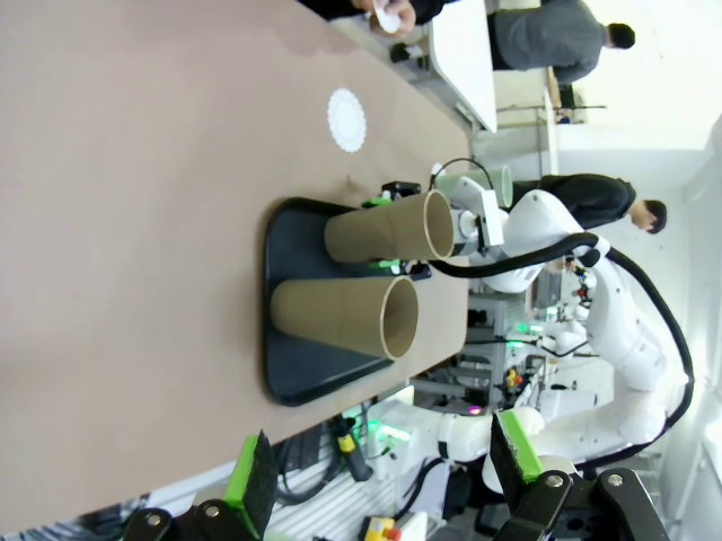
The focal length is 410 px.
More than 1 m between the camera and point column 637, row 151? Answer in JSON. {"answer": true}
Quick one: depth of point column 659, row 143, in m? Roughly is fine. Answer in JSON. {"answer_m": 2.8}
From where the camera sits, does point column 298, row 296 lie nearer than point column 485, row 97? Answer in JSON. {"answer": true}
